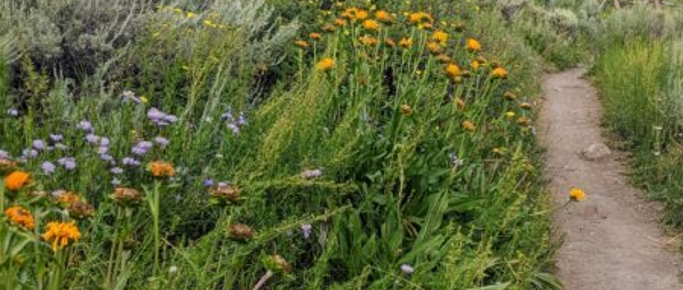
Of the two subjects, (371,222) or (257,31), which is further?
(257,31)

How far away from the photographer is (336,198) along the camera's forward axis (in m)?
3.74

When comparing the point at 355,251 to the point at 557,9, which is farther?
the point at 557,9

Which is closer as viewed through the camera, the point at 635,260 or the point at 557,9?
the point at 635,260

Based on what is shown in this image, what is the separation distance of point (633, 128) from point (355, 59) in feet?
12.7

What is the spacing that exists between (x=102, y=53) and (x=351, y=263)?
1.94 metres

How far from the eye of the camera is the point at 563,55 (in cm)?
1417

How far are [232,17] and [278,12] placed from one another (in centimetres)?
116

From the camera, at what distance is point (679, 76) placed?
24.9ft

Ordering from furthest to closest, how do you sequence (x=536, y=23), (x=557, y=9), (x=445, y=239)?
(x=557, y=9), (x=536, y=23), (x=445, y=239)

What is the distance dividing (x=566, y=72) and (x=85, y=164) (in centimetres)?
1151

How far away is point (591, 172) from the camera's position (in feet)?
22.1

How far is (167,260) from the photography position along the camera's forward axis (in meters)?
2.99

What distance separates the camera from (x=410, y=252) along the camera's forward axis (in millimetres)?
3582

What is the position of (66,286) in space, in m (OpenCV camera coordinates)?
(-0.88, 0.45, 2.69)

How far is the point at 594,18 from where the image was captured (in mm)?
18789

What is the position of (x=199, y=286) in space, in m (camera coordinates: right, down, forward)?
(-0.33, 0.33, 1.91)

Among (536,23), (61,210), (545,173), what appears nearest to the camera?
(61,210)

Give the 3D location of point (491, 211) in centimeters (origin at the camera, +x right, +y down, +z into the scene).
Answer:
(72, 32, 392)

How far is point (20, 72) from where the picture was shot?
4362 millimetres

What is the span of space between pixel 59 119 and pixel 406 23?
406 centimetres

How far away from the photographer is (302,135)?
3.60m

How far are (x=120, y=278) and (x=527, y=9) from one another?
15.4 metres
